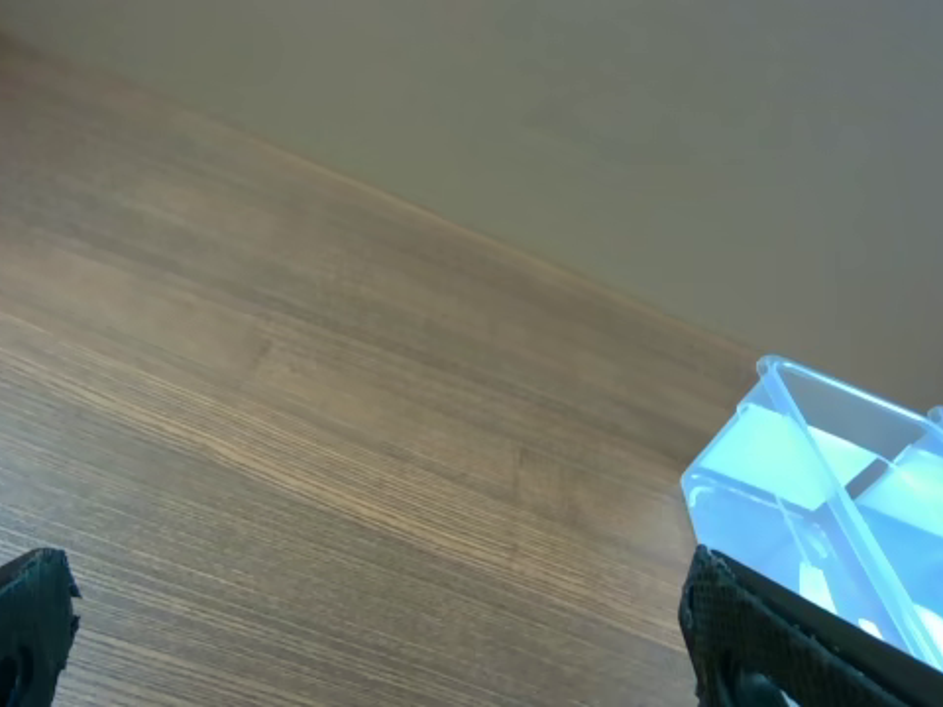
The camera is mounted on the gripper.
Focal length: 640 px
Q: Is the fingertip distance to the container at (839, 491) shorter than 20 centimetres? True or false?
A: false
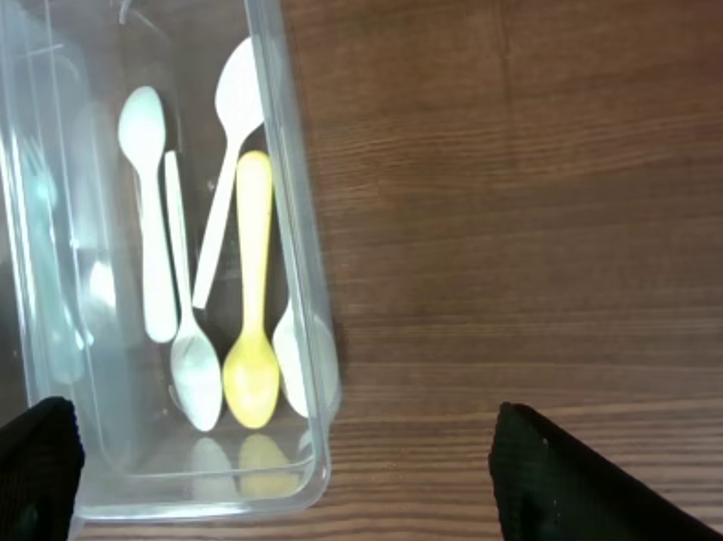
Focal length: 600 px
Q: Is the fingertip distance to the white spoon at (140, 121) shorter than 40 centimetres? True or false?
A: true
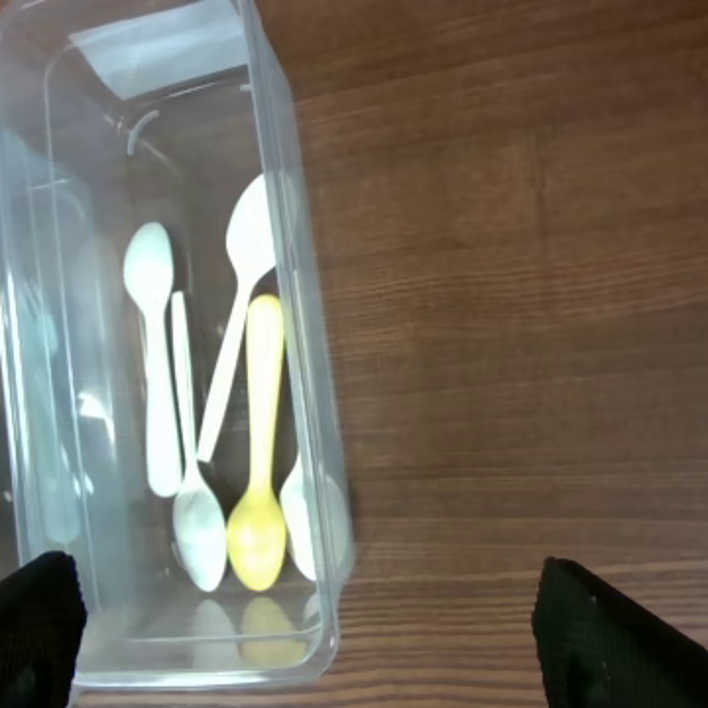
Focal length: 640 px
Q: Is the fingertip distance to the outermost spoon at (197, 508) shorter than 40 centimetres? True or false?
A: true
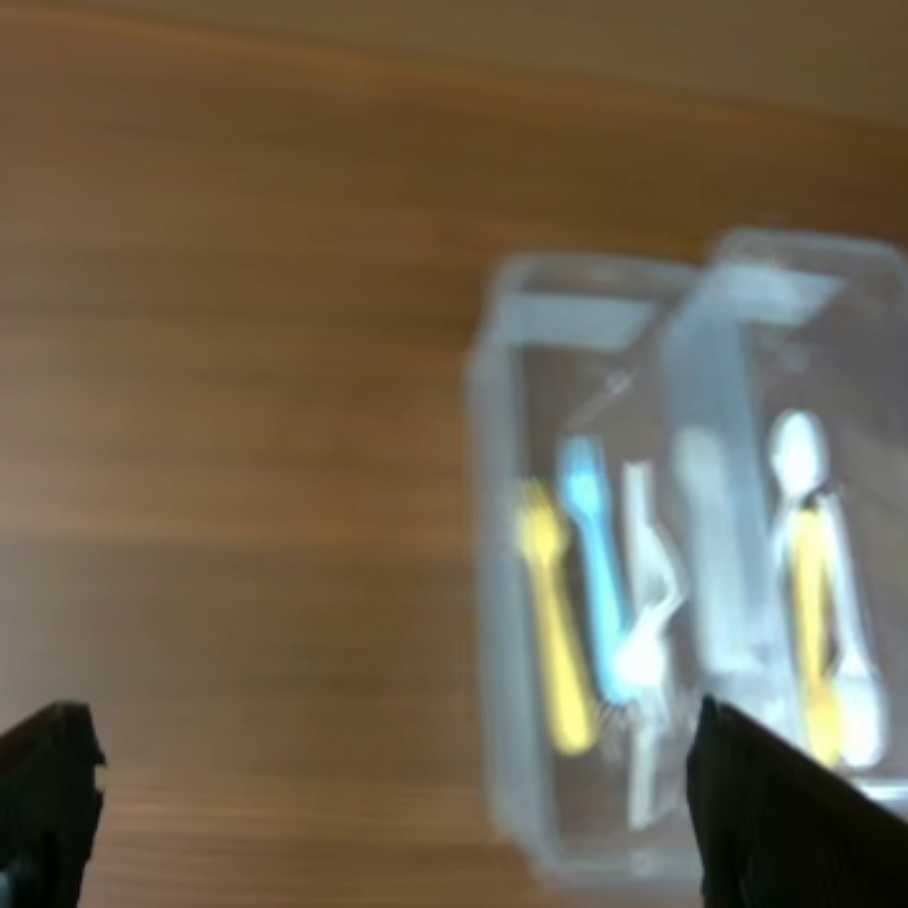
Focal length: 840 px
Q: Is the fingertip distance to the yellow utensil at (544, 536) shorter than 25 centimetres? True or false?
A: false
